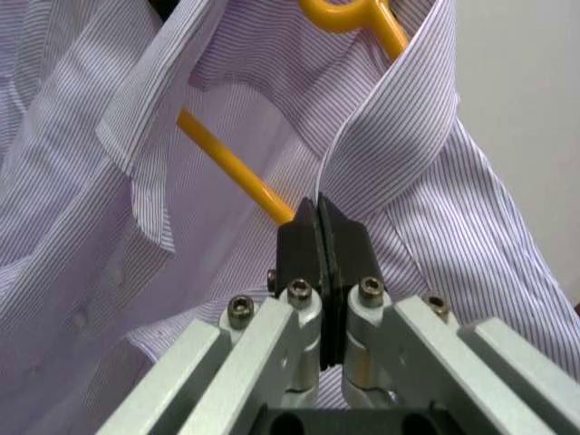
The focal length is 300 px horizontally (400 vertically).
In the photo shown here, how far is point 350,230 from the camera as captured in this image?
11.3cm

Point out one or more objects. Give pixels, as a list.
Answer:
- hanger (230, 166)
